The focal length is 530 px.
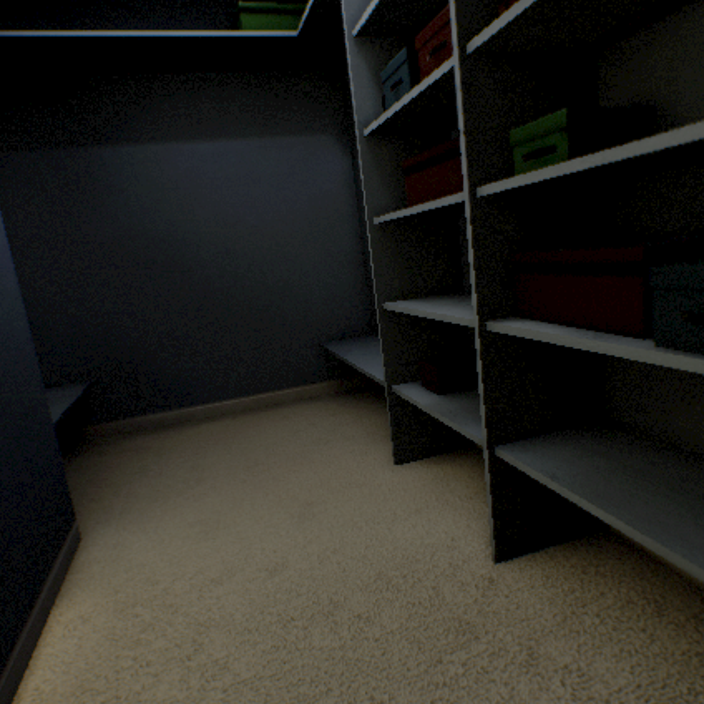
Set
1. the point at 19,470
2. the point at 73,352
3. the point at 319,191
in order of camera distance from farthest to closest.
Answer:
the point at 319,191, the point at 73,352, the point at 19,470

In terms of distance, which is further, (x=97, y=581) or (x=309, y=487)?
(x=309, y=487)

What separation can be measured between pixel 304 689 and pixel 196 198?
2.47 meters

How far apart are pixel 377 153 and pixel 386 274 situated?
1.36ft

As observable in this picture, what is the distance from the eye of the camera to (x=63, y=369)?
2810 millimetres

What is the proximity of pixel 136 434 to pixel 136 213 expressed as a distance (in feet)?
3.82

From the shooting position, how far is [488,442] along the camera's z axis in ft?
4.21

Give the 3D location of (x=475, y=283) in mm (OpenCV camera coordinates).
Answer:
(284, -157, 1211)

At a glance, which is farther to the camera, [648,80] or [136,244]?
[136,244]

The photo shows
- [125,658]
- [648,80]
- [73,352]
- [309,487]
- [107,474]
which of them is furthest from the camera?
[73,352]

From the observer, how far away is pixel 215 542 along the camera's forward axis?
1.64m

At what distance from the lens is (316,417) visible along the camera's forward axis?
278 cm

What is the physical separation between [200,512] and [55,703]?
2.60ft

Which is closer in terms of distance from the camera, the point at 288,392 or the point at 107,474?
the point at 107,474

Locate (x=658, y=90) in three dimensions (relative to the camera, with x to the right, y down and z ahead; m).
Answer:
(0.62, -0.53, 1.07)

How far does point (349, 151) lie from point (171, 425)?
1837 millimetres

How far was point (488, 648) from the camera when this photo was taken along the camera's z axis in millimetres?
1066

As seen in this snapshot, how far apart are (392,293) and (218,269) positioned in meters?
1.36

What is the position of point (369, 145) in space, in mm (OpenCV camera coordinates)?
(61, -707, 1831)

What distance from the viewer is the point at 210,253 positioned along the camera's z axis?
115 inches

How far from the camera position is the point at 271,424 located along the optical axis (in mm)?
2764

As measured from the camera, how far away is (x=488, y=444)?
1283mm

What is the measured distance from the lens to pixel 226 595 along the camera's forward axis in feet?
4.47
